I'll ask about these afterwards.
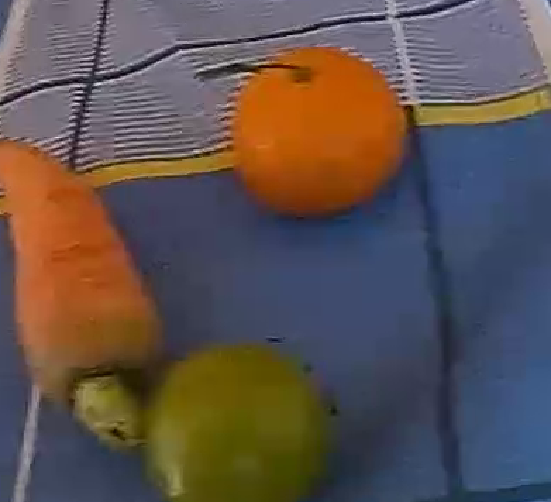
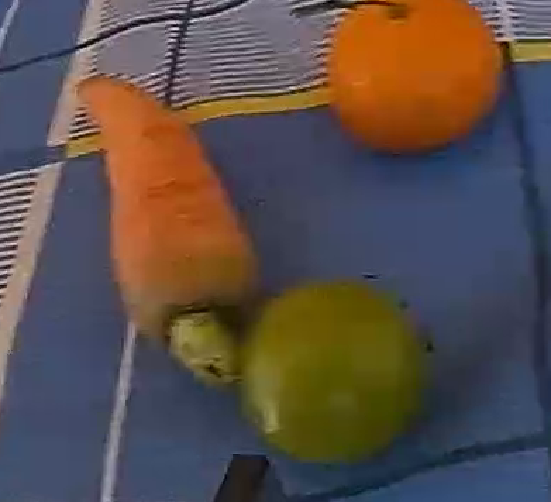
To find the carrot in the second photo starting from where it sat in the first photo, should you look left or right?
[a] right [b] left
a
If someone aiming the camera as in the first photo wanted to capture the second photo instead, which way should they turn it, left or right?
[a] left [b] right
a
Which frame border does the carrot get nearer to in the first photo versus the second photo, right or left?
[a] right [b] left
b
